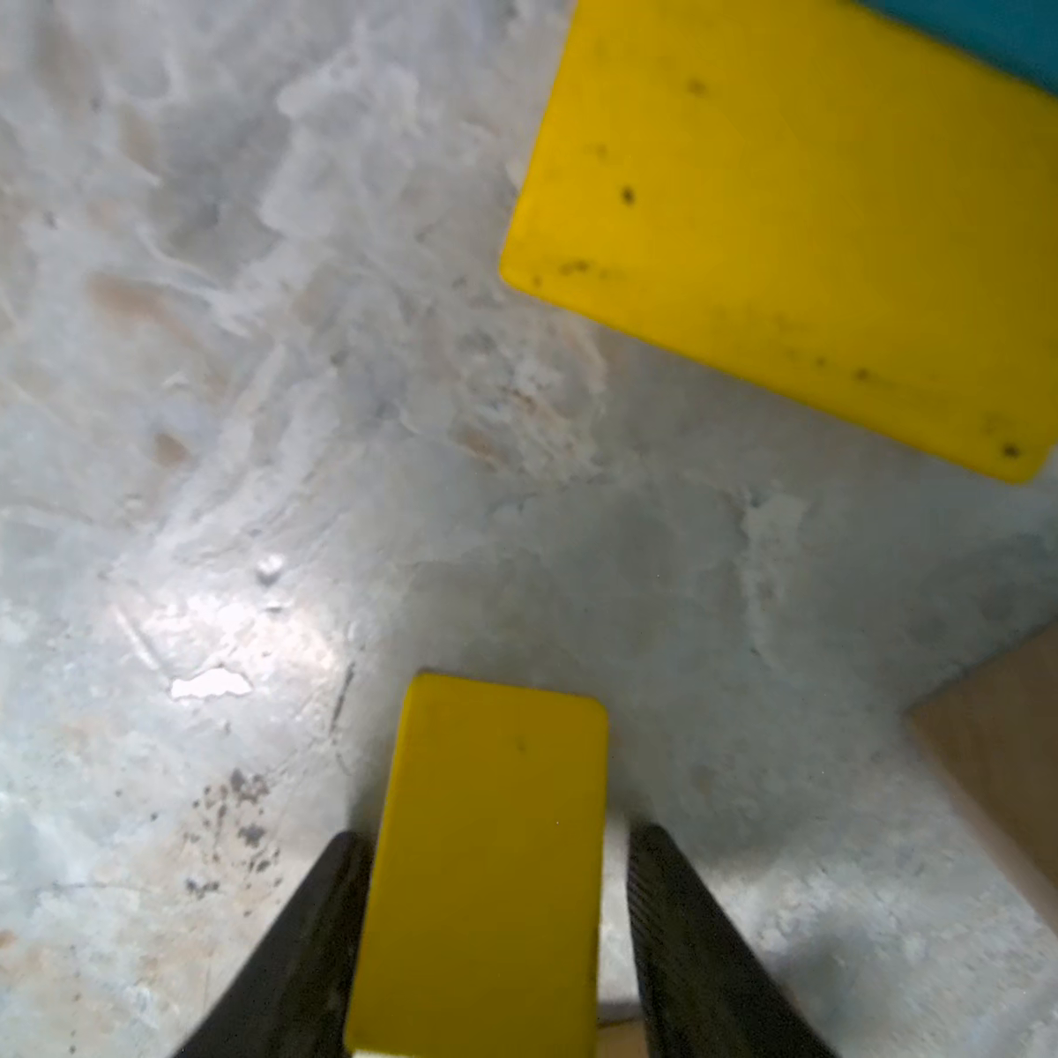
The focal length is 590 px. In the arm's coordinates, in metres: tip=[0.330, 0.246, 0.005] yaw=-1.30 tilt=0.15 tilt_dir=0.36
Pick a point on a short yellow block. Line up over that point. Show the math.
Short yellow block: pixel (478, 957)
Going straight down, the gripper lands at: (482, 863)
Offset right in the picture ≈ 0.000 m
Offset up in the picture ≈ 0.006 m (measured in the arm's xy plane; from this camera angle, the point appears below the landing spot)
Picture right, in the arm's axes = (cos(yaw), sin(yaw)) = (cos(-1.30), sin(-1.30)) = (0.267, -0.964)
Picture up, in the arm's axes = (-sin(yaw), cos(yaw)) = (0.964, 0.267)
Move = offset right × picture right + offset up × picture up = 0.000 × (0.267, -0.964) + 0.006 × (0.964, 0.267) = (0.006, 0.002) m
Target = tip + move = (0.330, 0.246) + (0.006, 0.002) = (0.336, 0.248) m
Length of the move = √(0.006² + 0.002²) = 0.006 m
Lined up before the move (within 0.02 m)? 0.006 < 0.02, so yes
